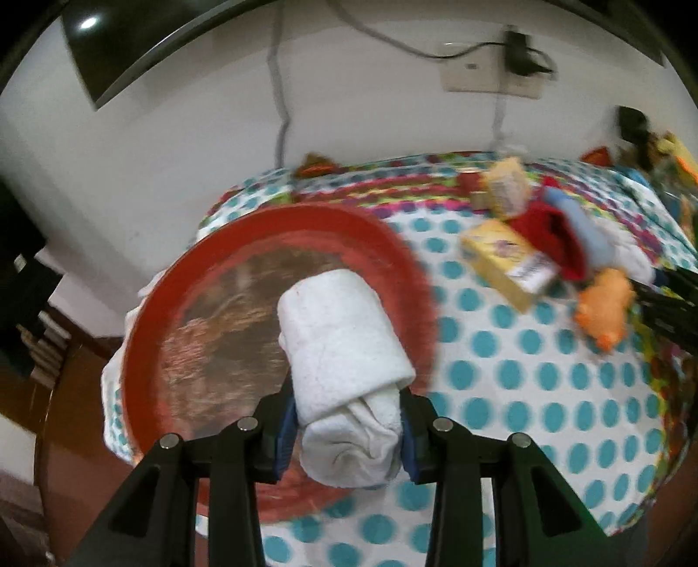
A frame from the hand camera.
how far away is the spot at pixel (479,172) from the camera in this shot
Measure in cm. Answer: The spot at pixel (479,172) sits about 28.2 cm away.
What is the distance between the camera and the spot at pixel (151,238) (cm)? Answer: Estimated at 54.6 cm.
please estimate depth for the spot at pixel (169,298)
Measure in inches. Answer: Approximately 11.5 in.
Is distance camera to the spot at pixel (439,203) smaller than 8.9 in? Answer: No.
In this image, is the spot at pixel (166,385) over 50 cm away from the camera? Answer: No.
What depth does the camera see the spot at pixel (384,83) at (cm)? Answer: About 29.2 cm from the camera.
